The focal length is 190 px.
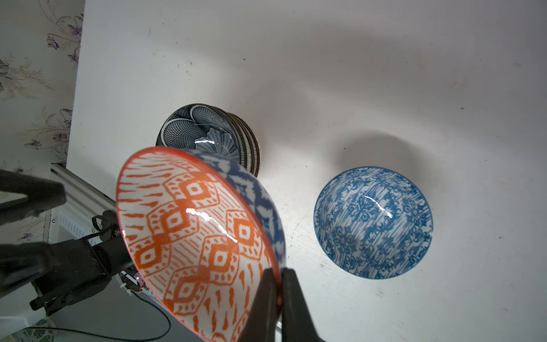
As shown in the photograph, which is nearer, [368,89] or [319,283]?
[368,89]

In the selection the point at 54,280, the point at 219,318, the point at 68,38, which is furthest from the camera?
the point at 68,38

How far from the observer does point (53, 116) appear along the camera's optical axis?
17.29 inches

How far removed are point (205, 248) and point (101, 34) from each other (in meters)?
0.490

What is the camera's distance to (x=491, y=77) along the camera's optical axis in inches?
8.24

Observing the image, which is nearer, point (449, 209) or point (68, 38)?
point (449, 209)

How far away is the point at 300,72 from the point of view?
27.1 centimetres

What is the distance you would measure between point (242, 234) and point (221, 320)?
0.170 feet

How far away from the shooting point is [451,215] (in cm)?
23.1

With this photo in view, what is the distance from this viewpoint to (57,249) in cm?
28.5

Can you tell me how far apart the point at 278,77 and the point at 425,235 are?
0.255 m

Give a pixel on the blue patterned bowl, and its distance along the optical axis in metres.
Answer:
(372,223), 0.248 metres

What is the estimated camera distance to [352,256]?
0.233 metres

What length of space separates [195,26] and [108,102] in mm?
244

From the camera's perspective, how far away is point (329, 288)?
11.22 inches

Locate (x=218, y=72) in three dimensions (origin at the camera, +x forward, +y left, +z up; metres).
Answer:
(0.310, 0.090, 0.147)

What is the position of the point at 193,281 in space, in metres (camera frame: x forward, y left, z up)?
(0.139, 0.059, -0.075)

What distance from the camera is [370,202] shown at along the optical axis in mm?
248
